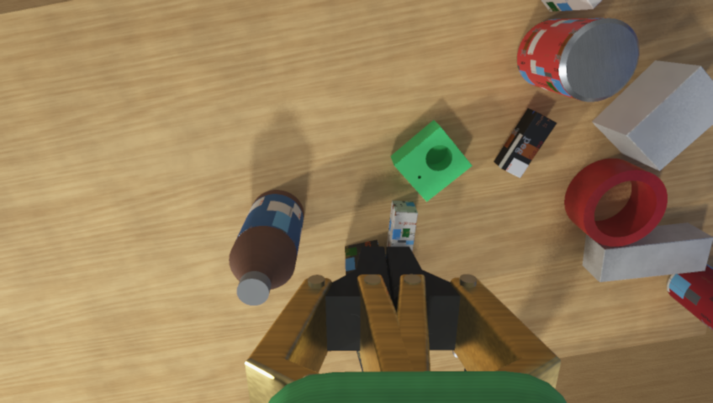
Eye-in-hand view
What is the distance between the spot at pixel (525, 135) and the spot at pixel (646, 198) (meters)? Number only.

0.19

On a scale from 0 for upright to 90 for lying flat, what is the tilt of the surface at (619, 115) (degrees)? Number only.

0

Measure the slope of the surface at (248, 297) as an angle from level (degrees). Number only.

0

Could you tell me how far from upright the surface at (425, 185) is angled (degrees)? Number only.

90

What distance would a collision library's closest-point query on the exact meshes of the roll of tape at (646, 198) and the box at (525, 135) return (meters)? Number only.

0.08

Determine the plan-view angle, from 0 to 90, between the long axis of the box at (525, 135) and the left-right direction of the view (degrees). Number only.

64

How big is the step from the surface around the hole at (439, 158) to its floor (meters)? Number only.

0.03

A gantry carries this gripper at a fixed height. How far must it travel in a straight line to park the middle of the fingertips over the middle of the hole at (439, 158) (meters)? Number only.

0.12

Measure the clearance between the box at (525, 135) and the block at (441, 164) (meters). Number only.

0.04

